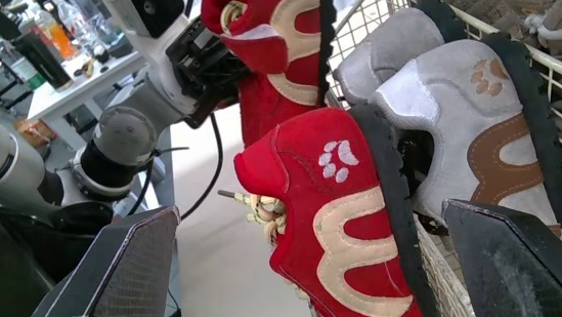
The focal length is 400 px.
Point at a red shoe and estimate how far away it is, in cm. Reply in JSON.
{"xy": [329, 162], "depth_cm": 17.7}
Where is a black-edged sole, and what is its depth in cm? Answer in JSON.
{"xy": [377, 131], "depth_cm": 17.6}
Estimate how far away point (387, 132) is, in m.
0.176
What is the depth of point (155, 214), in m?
0.092
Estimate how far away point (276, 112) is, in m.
0.262
